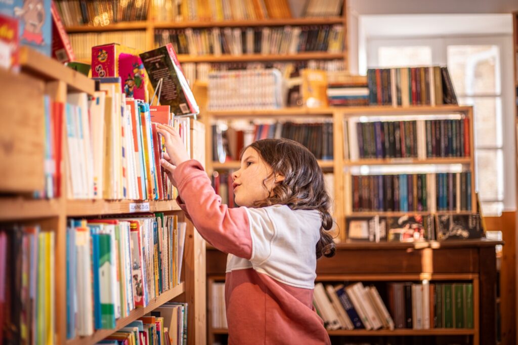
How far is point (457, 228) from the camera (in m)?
2.77
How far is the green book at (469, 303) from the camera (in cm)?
263.7
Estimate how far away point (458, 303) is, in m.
2.64
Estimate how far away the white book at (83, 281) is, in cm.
98.5
